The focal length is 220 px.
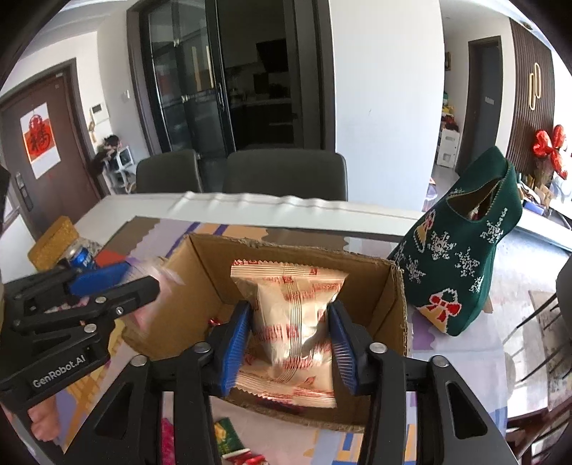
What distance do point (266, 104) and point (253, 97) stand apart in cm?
39.6

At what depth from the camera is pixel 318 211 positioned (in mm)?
527

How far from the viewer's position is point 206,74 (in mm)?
1097

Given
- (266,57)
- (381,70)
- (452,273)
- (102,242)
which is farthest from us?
(266,57)

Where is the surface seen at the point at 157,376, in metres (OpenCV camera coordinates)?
(-0.048, 0.048, 0.059)

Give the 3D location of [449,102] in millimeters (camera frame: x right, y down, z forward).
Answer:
(2497, -2250, 2186)

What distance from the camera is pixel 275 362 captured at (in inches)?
3.51

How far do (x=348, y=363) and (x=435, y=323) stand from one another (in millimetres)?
267

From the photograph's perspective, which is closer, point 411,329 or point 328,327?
point 328,327

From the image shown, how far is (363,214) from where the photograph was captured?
0.507 m

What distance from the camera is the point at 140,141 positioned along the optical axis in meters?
1.449

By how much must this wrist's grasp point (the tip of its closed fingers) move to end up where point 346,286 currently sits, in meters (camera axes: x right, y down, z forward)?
(0.059, 0.006, 0.093)

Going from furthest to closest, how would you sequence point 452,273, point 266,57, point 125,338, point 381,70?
1. point 266,57
2. point 381,70
3. point 452,273
4. point 125,338

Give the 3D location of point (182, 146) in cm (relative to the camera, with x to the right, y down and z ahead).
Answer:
(-89.4, -83.9, 156.2)

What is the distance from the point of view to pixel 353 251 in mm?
415

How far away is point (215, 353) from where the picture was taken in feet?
0.239

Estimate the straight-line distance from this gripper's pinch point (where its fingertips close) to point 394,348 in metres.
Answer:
0.094

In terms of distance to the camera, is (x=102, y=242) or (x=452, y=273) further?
(x=102, y=242)

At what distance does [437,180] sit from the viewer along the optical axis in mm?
2211

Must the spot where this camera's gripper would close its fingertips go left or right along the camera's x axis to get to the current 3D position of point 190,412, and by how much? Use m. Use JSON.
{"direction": "left", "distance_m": 0.028}

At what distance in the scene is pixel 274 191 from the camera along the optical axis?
61.1cm

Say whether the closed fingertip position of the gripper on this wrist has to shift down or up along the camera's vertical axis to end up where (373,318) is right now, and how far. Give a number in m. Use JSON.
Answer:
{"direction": "down", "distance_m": 0.050}

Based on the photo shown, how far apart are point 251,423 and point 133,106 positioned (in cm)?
212.9

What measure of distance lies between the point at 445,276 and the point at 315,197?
421mm

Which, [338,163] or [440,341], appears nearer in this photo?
[440,341]

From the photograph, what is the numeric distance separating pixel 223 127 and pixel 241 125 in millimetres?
2069

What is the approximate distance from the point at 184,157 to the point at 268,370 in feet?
2.802
